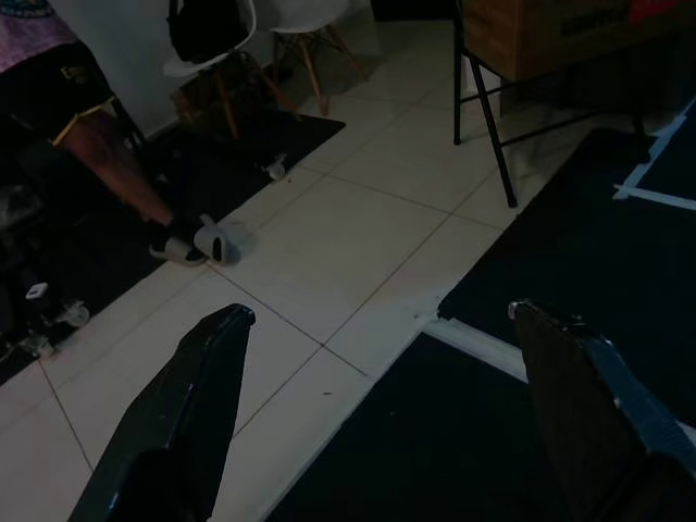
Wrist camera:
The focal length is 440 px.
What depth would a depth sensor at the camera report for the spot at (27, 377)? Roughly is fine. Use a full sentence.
The depth of the spot at (27, 377) is 1.3 m.

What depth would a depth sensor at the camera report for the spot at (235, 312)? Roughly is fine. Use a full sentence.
The depth of the spot at (235, 312) is 0.1 m.

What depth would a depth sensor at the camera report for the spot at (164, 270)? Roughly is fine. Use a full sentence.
The depth of the spot at (164, 270) is 1.5 m.

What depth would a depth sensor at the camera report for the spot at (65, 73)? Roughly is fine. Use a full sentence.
The depth of the spot at (65, 73) is 1.2 m.

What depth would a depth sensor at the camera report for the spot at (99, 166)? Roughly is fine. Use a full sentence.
The depth of the spot at (99, 166) is 1.3 m.

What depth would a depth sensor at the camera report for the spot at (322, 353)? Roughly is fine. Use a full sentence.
The depth of the spot at (322, 353) is 1.1 m.

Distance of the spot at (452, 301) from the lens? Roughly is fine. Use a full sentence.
The camera's distance to the spot at (452, 301) comes out to 1.1 m.

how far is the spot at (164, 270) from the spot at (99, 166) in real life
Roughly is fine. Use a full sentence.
Measured in 3D, the distance from the spot at (99, 166) to the spot at (164, 270) is 0.4 m.

